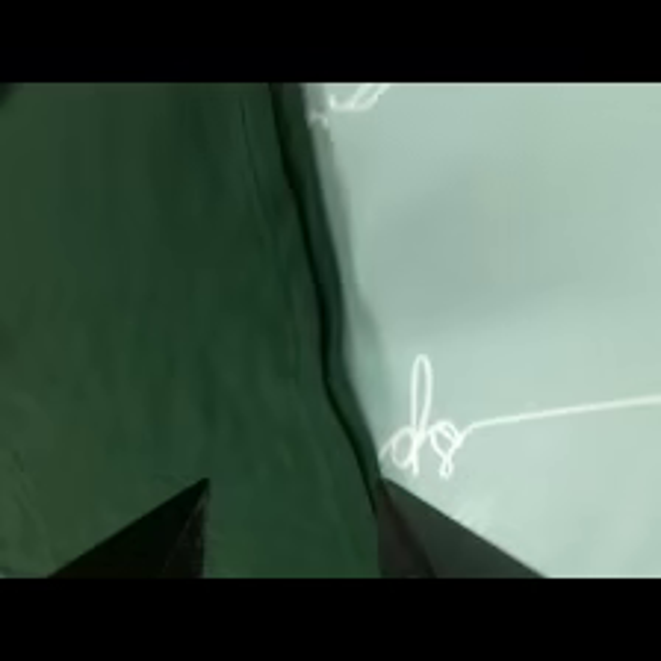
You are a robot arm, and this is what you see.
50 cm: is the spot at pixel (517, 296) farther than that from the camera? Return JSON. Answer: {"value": false}
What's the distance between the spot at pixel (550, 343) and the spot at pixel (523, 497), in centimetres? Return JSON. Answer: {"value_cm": 5.5}
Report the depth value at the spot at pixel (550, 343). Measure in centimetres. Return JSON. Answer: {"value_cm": 20.9}
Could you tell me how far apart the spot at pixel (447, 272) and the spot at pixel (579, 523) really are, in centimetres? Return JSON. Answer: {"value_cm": 9.2}
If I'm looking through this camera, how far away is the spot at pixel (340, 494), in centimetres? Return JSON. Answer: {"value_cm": 28.0}
